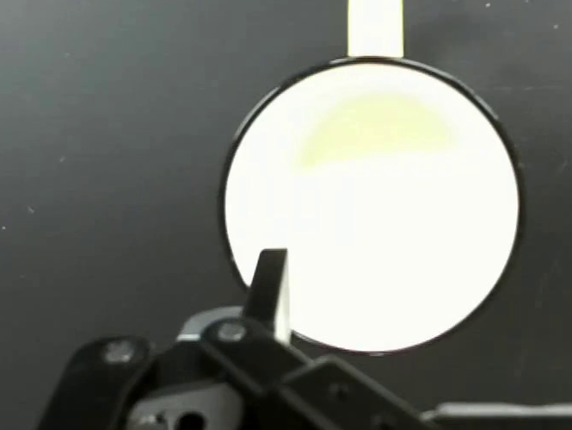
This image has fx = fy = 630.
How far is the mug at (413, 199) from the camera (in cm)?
18.2
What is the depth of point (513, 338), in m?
0.29
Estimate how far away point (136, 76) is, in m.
0.28
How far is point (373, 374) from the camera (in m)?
0.30
